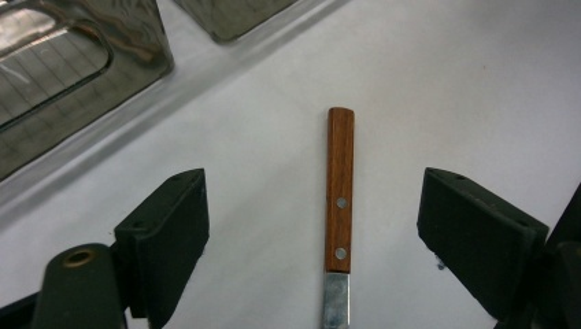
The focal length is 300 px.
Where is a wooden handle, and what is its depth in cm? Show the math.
Position in the image: (341, 115)
Edges: (337, 270), (341, 108)
Apparent size = sqrt((341 - 337)**2 + (270 - 108)**2) = 162 px
Physical size ~ 9.5 cm
Distance = focal length * physical size / apparent size = 300 * 9.5 / 162 = 17.6 cm
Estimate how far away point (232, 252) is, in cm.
15.7
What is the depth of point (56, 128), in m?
0.153
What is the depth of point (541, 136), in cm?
21.5
